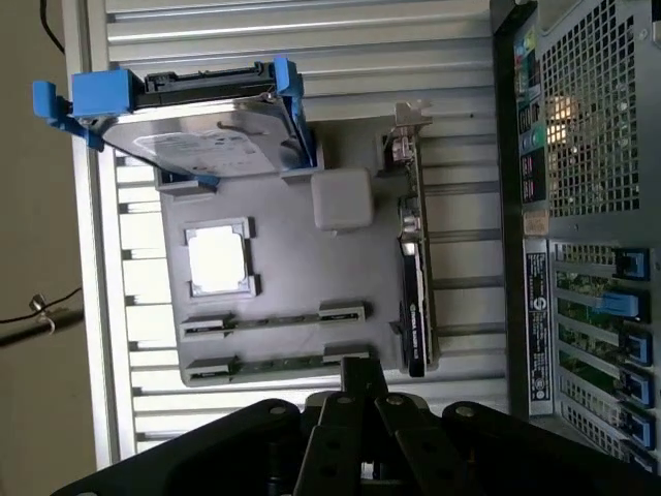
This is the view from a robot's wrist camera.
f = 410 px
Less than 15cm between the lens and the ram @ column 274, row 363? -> no
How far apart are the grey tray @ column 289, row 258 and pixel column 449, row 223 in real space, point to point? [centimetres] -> 13.5
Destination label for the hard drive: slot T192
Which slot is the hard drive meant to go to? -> Slot T192
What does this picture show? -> A black gripper reaches over a grey tray holding computer parts, including a hard drive in a blue caddy, on a slatted metal surface beside an open computer case.
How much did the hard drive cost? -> The photo can't show what the hard drive cost.
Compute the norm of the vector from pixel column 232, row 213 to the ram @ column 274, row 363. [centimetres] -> 12.7
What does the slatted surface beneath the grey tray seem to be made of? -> It seems to be made of metal.
